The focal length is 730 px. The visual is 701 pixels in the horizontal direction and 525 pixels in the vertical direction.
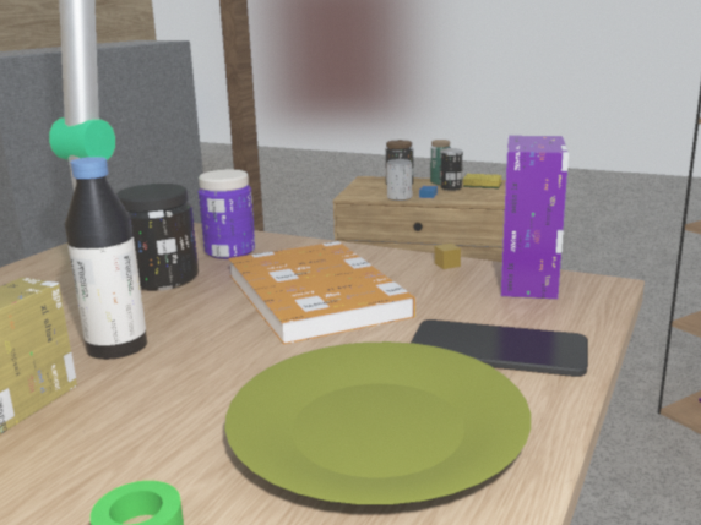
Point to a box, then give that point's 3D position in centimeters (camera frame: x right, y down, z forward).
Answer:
(533,215), at (19.2, -4.9, 76.4)

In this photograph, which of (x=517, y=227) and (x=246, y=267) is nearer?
(x=517, y=227)

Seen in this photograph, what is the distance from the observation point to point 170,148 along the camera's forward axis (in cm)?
231.4

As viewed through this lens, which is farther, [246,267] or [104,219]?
[246,267]

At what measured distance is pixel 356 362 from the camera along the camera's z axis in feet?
2.093

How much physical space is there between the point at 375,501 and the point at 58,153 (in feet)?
2.322

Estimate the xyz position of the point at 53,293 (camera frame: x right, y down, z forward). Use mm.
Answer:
(-242, 25, 604)

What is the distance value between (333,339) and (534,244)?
0.239 meters

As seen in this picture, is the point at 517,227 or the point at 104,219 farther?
the point at 517,227

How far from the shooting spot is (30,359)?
0.589 m

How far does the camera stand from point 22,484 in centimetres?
51.1

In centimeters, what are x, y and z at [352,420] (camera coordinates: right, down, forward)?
(0.2, 12.2, 56.6)

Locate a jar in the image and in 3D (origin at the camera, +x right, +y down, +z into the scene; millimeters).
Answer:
(226, 214), at (-155, -60, 922)

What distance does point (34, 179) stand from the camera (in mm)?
1873

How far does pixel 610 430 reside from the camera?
199.0 cm

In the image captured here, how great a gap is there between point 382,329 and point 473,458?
244mm

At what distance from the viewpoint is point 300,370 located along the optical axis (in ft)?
2.046

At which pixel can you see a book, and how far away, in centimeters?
[319,291], 77.0 centimeters

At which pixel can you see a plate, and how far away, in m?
(378, 422), 0.562 m

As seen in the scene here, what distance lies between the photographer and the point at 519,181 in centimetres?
75.5

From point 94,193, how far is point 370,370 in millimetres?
286
